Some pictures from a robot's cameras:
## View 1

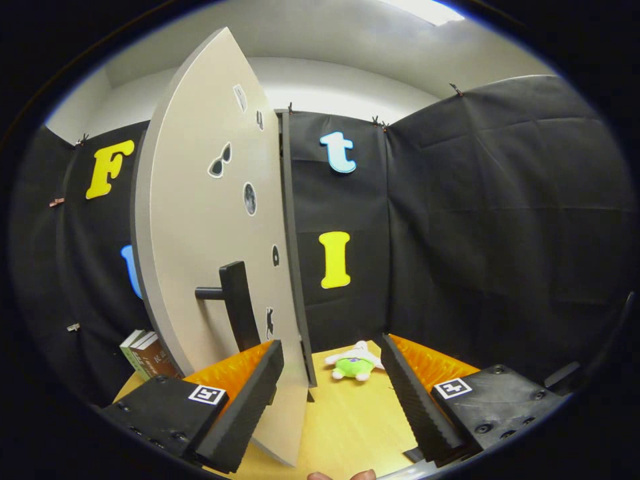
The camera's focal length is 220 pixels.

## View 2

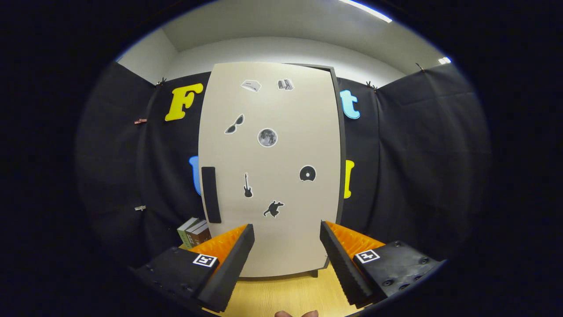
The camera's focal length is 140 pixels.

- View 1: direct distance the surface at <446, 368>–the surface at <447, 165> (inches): 41
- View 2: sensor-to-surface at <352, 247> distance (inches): 3
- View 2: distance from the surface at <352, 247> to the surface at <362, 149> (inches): 41
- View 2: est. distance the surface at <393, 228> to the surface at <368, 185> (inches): 19
